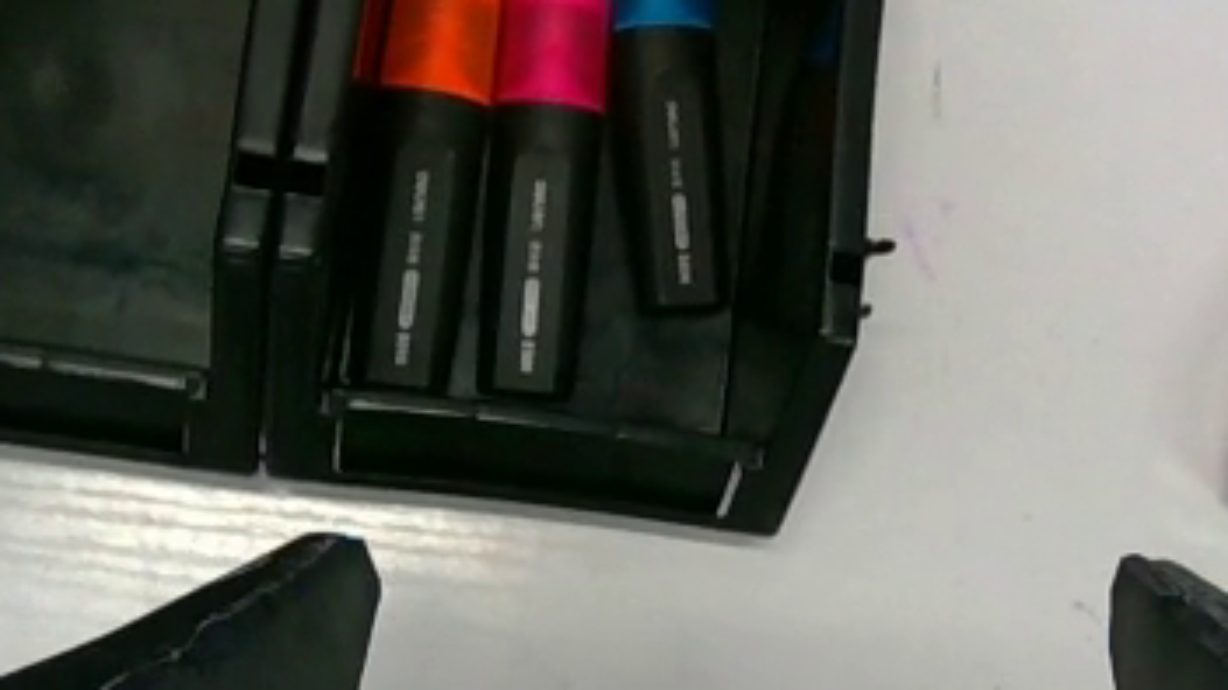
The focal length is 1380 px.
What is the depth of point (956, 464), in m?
0.383
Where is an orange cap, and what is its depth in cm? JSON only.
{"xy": [442, 43], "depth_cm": 33.8}
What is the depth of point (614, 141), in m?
0.357
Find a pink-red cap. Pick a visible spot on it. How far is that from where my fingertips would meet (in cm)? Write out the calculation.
Where the fingertips would meet: pixel (731, 579), depth ≈ 14.9 cm
Pink-red cap: pixel (558, 19), depth ≈ 34.6 cm
Ahead = object depth - fingertip depth = 34.6 - 14.9 = 19.7 cm
Right of the fingertips ≈ -5.2 cm
Down from the fingertips ≈ -11.9 cm
Total distance = √(ahead² + right² + down²) = √(19.7² + (-5.2)² + (-11.9)²) = 23.6 cm
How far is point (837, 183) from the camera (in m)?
0.299
